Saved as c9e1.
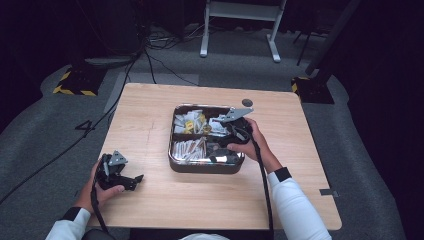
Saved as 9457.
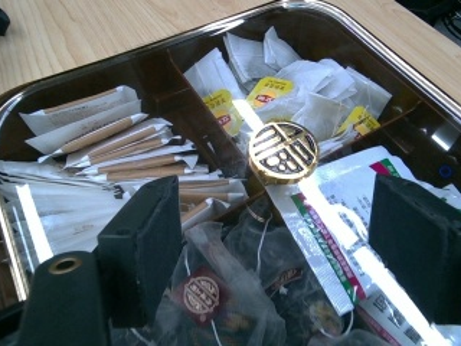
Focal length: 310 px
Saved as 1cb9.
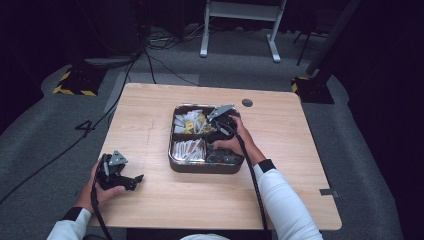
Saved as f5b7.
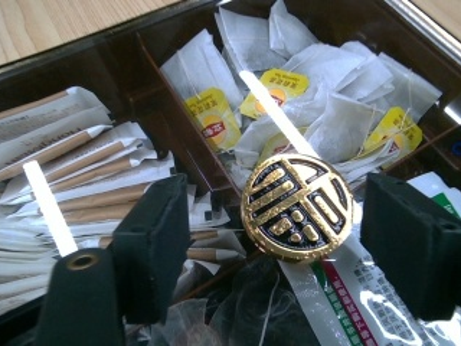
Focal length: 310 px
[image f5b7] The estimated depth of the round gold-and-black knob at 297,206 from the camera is 86 mm.
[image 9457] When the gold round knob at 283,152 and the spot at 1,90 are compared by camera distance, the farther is the spot at 1,90.
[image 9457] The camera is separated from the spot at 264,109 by 190 mm.
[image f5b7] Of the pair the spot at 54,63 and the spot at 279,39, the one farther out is the spot at 279,39.
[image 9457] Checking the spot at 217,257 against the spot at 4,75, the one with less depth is the spot at 217,257.
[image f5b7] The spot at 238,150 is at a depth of 140 mm.
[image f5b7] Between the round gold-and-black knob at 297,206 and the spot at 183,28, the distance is 130 mm.
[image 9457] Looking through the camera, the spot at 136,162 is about 182 mm away.
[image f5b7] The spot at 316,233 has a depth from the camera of 88 mm.
